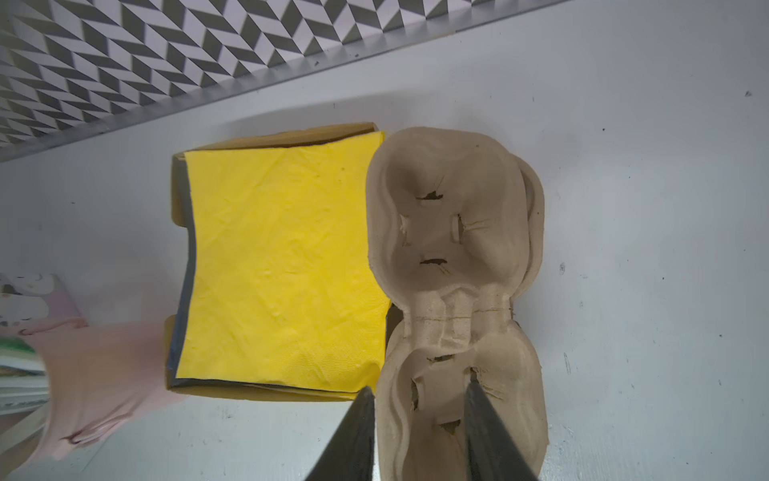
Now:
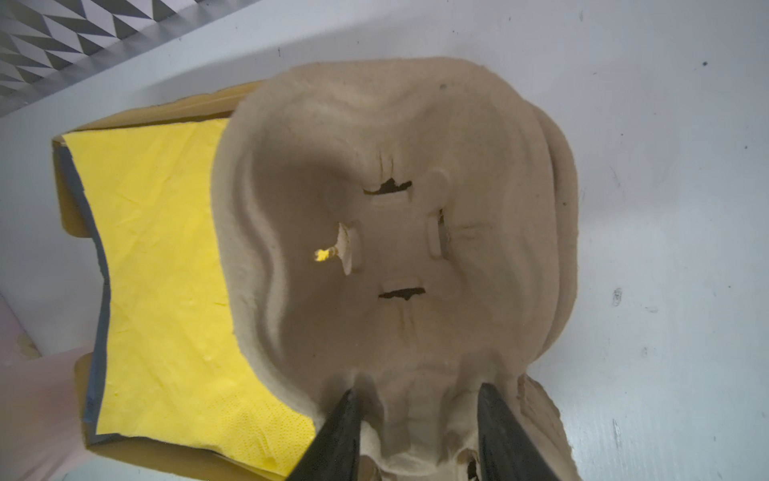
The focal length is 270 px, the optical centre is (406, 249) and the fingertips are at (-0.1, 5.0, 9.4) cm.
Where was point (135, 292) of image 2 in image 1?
[219, 267]
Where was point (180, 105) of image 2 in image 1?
[277, 136]
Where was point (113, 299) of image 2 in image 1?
[197, 273]
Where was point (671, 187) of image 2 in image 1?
[591, 201]
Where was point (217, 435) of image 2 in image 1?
[280, 372]
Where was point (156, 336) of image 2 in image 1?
[233, 299]
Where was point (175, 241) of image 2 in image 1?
[258, 228]
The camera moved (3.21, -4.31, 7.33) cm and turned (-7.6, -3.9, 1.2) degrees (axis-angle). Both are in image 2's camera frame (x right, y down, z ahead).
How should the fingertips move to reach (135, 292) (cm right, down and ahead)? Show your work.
In image 1: (219, 267)
Lens distortion: small
Corrected for the turn = (219, 267) rotated by (7.6, 3.9, -1.2) degrees = (245, 235)
Shift in x = 245 - 135 = 110 px
Pixels from centre = 245 - 406 = -161 px
Depth = (focal length * move right - pixels from centre * move ahead) / shift = (270 * 3.21 - (-161) * 7.33) / 110 = (866.7 - (-1180.13)) / 110 = 2046.83 / 110 = 18.6 cm
Right of the camera: about -18.8 cm
Down from the camera: about 2.7 cm
From the fingertips = (right, down, depth) - fingertips = (-18.8, 2.7, 18.6) - (-0.1, 5.0, 9.4) = (-18.7, -2.3, 9.2) cm
Between the fingers? no
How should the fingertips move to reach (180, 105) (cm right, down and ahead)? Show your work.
In image 1: (277, 136)
Lens distortion: small
Corrected for the turn = (277, 136) rotated by (7.6, 3.9, -1.2) degrees = (289, 98)
Shift in x = 289 - 180 = 109 px
Pixels from centre = 289 - 406 = -117 px
Depth = (focal length * move right - pixels from centre * move ahead) / shift = (270 * 3.21 - (-117) * 7.33) / 109 = (866.7 - (-857.61)) / 109 = 1724.31 / 109 = 15.8 cm
Right of the camera: about -13.3 cm
Down from the camera: about -8.0 cm
From the fingertips = (right, down, depth) - fingertips = (-13.3, -8.0, 15.8) - (-0.1, 5.0, 9.4) = (-13.2, -13.0, 6.4) cm
Between the fingers? no
